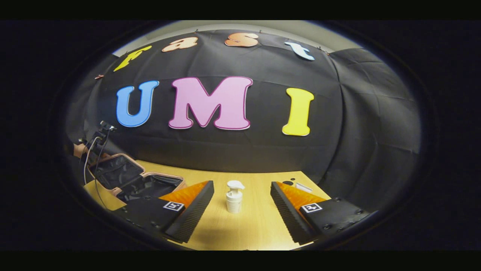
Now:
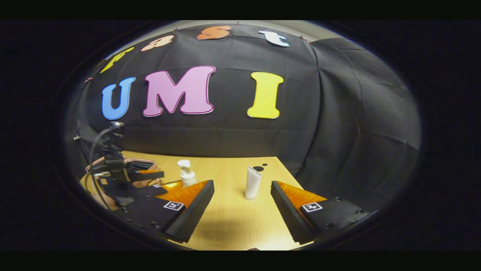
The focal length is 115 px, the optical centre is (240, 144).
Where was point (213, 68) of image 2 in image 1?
[250, 81]
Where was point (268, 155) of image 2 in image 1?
[294, 170]
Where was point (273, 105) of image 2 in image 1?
[305, 123]
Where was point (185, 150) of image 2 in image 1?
[215, 165]
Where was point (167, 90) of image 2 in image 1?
[199, 100]
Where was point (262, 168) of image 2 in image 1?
[291, 183]
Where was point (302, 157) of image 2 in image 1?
[324, 170]
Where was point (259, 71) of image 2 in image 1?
[293, 87]
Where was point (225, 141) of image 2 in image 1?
[259, 157]
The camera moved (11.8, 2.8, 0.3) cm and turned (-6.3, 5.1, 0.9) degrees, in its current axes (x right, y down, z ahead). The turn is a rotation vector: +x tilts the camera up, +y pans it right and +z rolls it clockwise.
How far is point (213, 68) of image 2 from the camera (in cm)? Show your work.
In image 1: (250, 81)
Lens distortion: too large to triangulate
Depth ≈ 37.3 cm
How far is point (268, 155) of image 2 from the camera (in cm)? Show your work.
In image 1: (294, 170)
Lens distortion: too large to triangulate
Depth ≈ 64.7 cm
